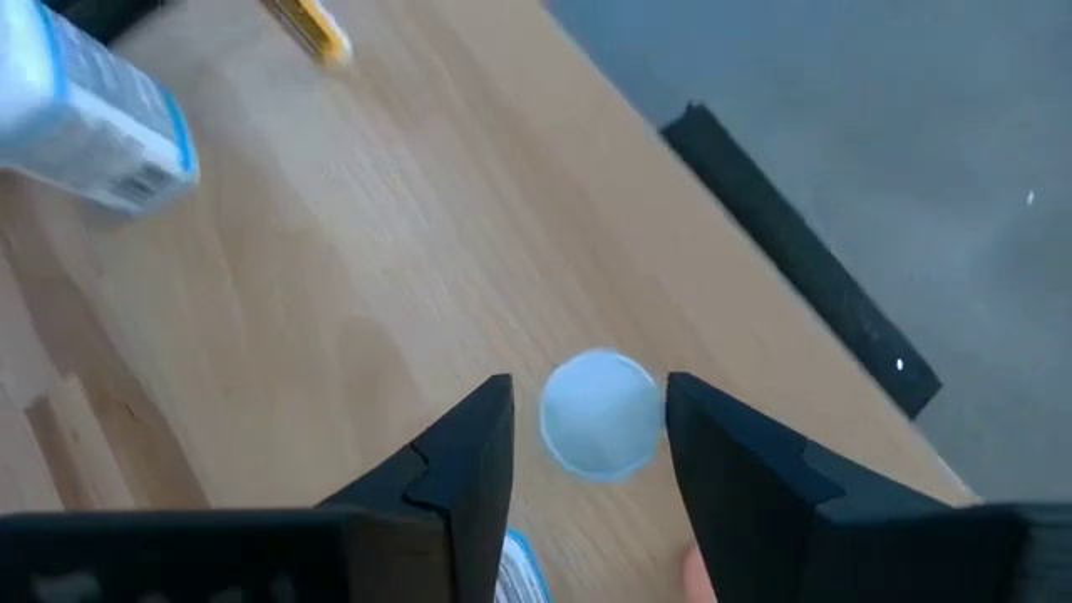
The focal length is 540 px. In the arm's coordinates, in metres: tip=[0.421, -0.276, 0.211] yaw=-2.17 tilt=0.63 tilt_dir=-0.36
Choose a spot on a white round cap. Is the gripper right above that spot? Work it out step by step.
White round cap: at (597, 449)
Where the gripper would land: (601, 396)
Gap right in the picture: about -0.001 m
Gap up in the picture: about -0.011 m
Picture right, in the arm's axes = (cos(yaw), sin(yaw)) = (cos(-2.17), sin(-2.17)) = (-0.564, -0.826)
Picture up, in the arm's axes = (-sin(yaw), cos(yaw)) = (0.826, -0.564)
Move = gap right * picture right + gap up * picture up = -0.001 * (-0.564, -0.826) + (-0.011) * (0.826, -0.564) = (-0.009, 0.007) m
Goal = tip + move = (0.421, -0.276) + (-0.009, 0.007) = (0.412, -0.269) m
Distance to move = sqrt((-0.009)^2 + 0.007^2) = 0.011 m
Lined up (within 0.02 m)? 0.011 < 0.02, so yes
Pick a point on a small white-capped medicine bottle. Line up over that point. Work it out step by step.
Small white-capped medicine bottle: at (94, 133)
Where the gripper would land: (601, 396)
Gap right in the picture: about -0.161 m
Gap up in the picture: about 0.085 m
Picture right, in the arm's axes = (cos(yaw), sin(yaw)) = (cos(-2.17), sin(-2.17)) = (-0.564, -0.826)
Picture up, in the arm's axes = (-sin(yaw), cos(yaw)) = (0.826, -0.564)
Move = gap right * picture right + gap up * picture up = -0.161 * (-0.564, -0.826) + 0.085 * (0.826, -0.564) = (0.161, 0.085) m
Goal = tip + move = (0.421, -0.276) + (0.161, 0.085) = (0.582, -0.191) m
Distance to move = sqrt(0.161^2 + 0.085^2) = 0.182 m
Lined up before the move (within 0.02 m)? 0.182 >= 0.02, so no
